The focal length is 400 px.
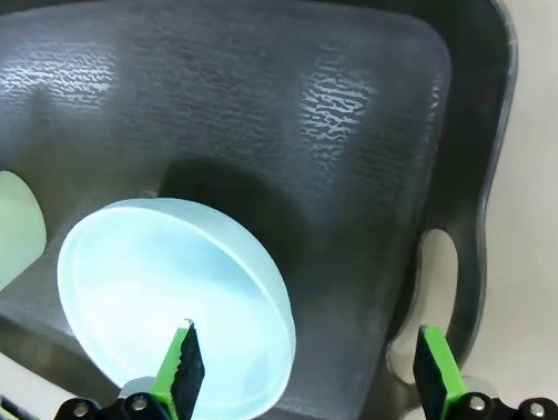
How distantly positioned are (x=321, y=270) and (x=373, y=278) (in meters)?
0.025

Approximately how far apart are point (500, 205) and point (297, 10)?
0.121 m

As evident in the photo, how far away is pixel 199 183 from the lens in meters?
0.192

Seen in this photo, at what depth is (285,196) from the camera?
0.182 m

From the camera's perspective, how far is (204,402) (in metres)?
0.179

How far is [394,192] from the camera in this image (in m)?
0.168

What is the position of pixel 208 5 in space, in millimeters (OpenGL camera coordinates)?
(-32, 89, -159)

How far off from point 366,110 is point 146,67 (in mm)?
103

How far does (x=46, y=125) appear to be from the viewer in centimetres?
20.5

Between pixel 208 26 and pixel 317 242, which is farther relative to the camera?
pixel 317 242

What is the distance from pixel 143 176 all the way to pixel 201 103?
0.051 meters

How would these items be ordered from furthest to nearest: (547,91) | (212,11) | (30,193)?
(30,193) → (212,11) → (547,91)

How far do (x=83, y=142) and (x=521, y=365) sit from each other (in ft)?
0.897

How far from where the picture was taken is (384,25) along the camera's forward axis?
0.144 meters

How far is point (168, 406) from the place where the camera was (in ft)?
0.337

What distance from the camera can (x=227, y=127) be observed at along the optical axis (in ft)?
0.582

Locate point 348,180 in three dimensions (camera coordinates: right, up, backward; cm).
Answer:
(3.0, 1.3, -17.2)

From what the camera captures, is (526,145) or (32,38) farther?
(32,38)

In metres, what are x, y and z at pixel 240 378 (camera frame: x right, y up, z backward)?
(-0.018, -0.077, -0.174)

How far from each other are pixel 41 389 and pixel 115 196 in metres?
0.284

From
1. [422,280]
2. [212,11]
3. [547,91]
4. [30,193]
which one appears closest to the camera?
[547,91]

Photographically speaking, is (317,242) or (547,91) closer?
(547,91)

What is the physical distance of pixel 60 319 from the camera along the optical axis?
271 mm
